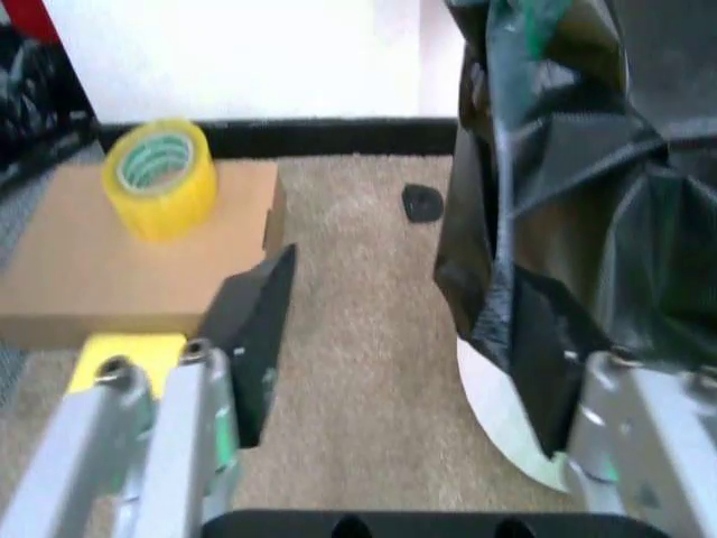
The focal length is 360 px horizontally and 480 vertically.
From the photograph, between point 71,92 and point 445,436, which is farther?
point 71,92

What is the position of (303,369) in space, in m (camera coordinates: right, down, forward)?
(-0.061, 0.082, 0.410)

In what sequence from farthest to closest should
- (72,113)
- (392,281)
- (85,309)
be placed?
(72,113) > (392,281) > (85,309)

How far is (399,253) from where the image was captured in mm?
492

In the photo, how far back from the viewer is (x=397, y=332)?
0.436 m

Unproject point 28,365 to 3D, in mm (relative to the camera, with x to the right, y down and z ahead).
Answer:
(-369, 79, 403)

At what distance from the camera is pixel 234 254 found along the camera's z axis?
1.349 feet

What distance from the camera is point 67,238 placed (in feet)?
1.364

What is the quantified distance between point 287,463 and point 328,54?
1.274 feet

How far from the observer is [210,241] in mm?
420

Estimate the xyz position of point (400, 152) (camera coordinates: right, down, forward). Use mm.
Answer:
(69, -142, 581)

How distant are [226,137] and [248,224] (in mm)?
181

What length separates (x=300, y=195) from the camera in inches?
21.17

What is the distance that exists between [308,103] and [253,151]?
108 mm

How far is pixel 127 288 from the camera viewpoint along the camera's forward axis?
0.389 meters

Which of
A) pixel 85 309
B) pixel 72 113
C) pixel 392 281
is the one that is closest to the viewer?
pixel 85 309

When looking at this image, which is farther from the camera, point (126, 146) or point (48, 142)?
point (48, 142)

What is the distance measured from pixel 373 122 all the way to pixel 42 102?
1.729 feet

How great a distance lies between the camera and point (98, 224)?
427 millimetres

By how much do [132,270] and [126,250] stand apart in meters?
0.026

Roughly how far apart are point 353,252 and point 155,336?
0.246 m

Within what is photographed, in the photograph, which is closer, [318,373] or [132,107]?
[318,373]

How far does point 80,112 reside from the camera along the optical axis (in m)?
0.575
